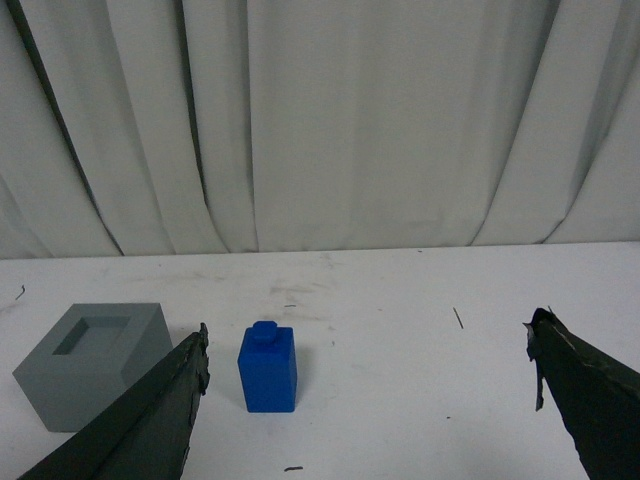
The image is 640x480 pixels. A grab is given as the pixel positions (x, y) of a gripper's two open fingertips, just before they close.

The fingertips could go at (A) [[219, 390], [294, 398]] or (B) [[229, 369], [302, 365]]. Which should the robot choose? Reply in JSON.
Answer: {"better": "B", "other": "misses"}

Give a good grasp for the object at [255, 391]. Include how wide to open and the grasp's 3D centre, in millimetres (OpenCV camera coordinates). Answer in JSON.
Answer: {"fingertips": [[231, 355], [304, 354]], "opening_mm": 67, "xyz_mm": [-48, 101, 364]}

